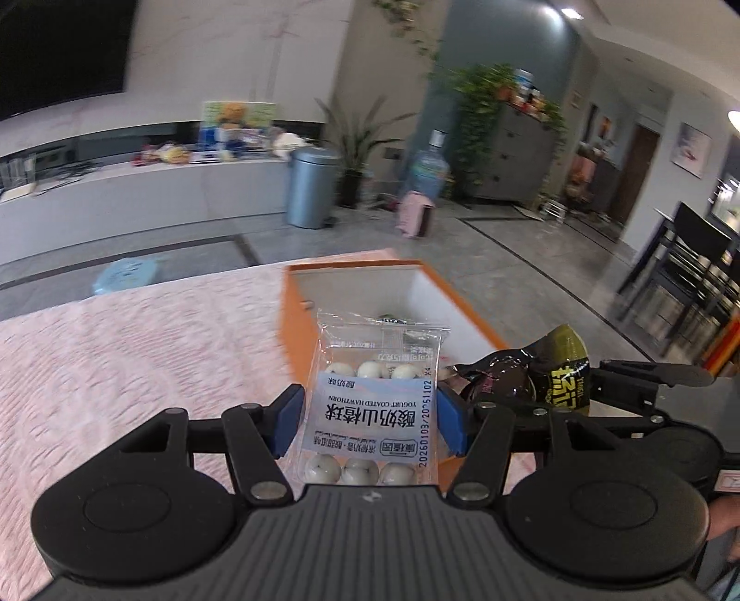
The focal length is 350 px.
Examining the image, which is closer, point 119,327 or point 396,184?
point 119,327

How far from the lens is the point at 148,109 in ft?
4.045

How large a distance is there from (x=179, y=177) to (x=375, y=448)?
66.04 inches

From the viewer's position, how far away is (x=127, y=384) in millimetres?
339

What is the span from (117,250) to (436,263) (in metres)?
1.573

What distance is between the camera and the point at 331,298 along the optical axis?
476 mm

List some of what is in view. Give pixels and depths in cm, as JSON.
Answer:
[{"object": "yogurt hawthorn packet", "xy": [373, 412], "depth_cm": 12.9}]

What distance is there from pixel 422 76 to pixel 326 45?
80.2 cm

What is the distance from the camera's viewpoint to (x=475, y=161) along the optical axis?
8.233 feet

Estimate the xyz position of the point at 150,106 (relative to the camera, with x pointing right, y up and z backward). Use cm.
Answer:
(-110.0, 102.0, -122.6)

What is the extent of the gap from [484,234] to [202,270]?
6.088 ft

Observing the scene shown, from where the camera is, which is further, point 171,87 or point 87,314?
point 171,87

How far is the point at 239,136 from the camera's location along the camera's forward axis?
1.524m

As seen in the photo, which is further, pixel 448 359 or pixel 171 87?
pixel 171 87

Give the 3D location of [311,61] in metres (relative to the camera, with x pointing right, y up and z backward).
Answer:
(-0.345, 1.429, -1.571)

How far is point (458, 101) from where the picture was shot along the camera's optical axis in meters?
2.320

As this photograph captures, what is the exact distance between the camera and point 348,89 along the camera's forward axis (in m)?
1.830

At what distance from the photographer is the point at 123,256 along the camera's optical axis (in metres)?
1.214
